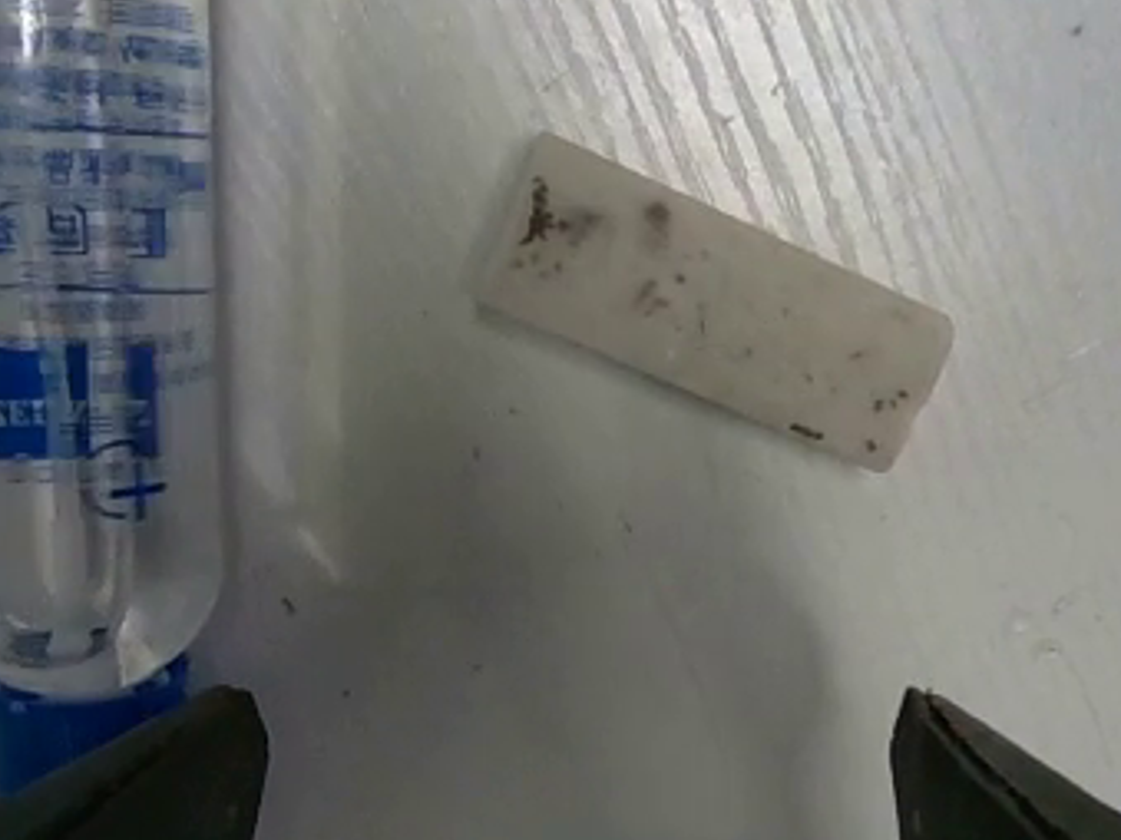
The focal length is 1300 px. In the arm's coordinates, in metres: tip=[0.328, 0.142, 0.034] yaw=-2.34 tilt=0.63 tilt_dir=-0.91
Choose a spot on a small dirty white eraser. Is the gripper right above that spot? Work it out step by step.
Small dirty white eraser: at (616, 262)
Going straight down, the gripper lands at: (563, 655)
Offset right in the picture ~ 0.005 m
Offset up in the picture ~ 0.051 m
Picture right, in the arm's axes = (cos(yaw), sin(yaw)) = (cos(-2.34), sin(-2.34)) = (-0.696, -0.718)
Picture up, in the arm's axes = (-sin(yaw), cos(yaw)) = (0.718, -0.696)
Move = offset right * picture right + offset up * picture up = 0.005 * (-0.696, -0.718) + 0.051 * (0.718, -0.696) = (0.033, -0.039) m
Target = tip + move = (0.328, 0.142) + (0.033, -0.039) = (0.361, 0.103) m
Distance to move = sqrt(0.033**2 + (-0.039)**2) = 0.051 m
Lined up (within 0.02 m)? 0.051 >= 0.02, so no
